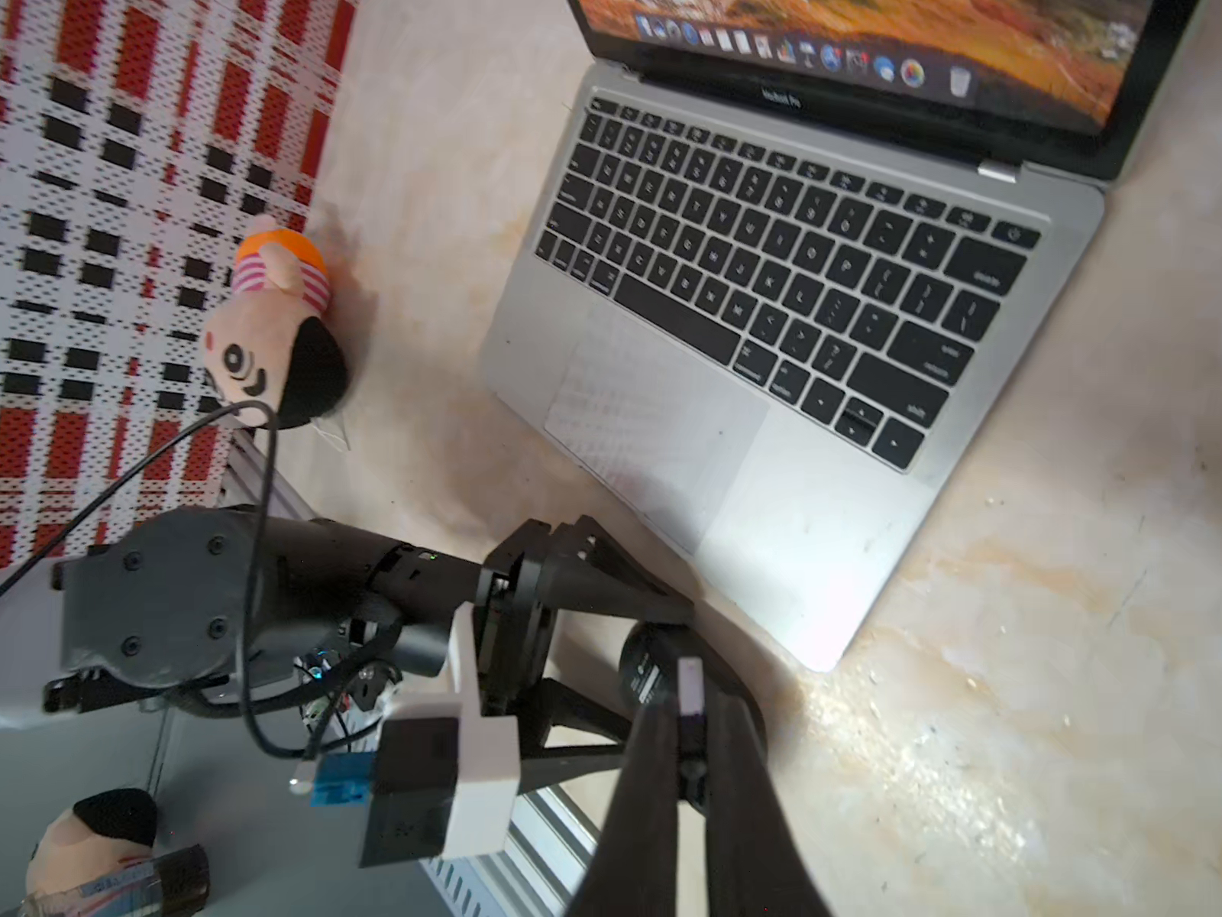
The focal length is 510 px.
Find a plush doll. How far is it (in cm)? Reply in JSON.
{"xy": [272, 354], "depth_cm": 42.5}
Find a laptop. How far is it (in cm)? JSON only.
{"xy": [822, 208], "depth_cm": 24.8}
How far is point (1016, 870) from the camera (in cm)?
19.7
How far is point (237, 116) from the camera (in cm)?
53.9
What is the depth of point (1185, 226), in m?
0.183
